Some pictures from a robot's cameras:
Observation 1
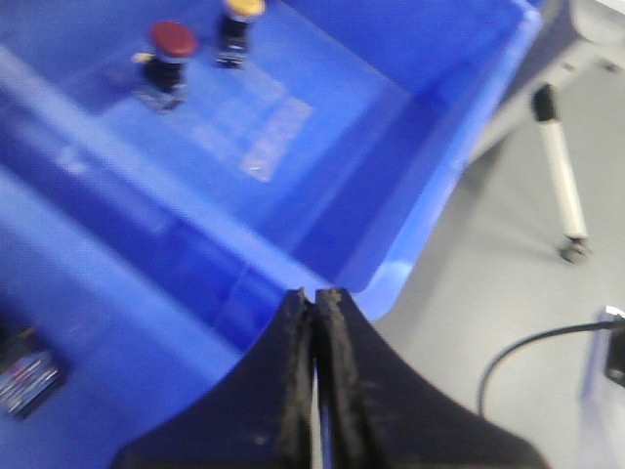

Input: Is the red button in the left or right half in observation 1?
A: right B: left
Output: B
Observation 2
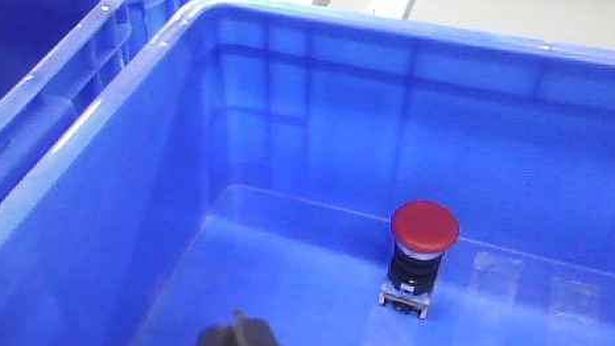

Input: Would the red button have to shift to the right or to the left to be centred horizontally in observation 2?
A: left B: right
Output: A
